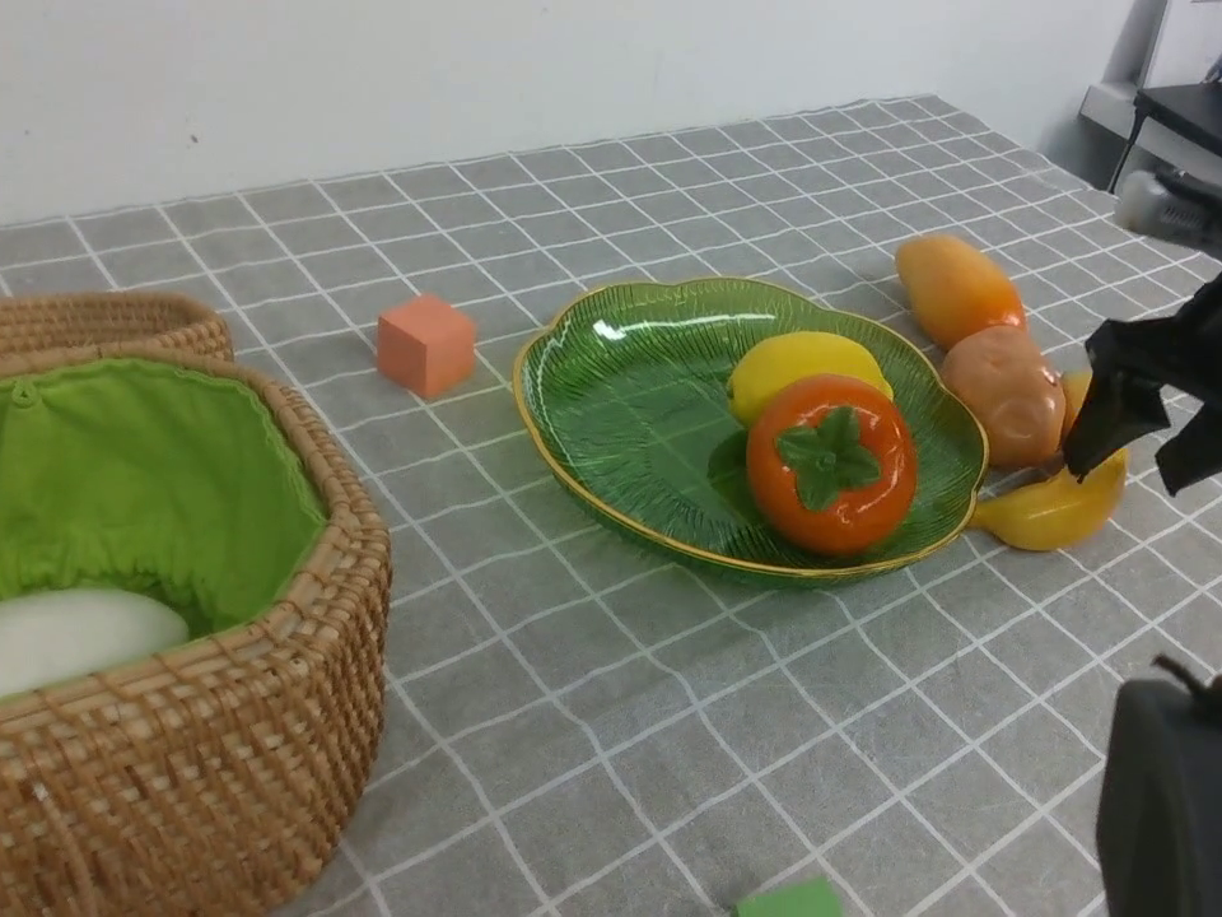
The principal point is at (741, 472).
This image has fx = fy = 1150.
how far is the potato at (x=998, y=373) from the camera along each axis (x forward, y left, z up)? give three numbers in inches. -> (26.2, -5.8, 2.3)
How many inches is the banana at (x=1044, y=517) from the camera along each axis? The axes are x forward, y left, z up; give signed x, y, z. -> (24.5, -6.4, -1.0)
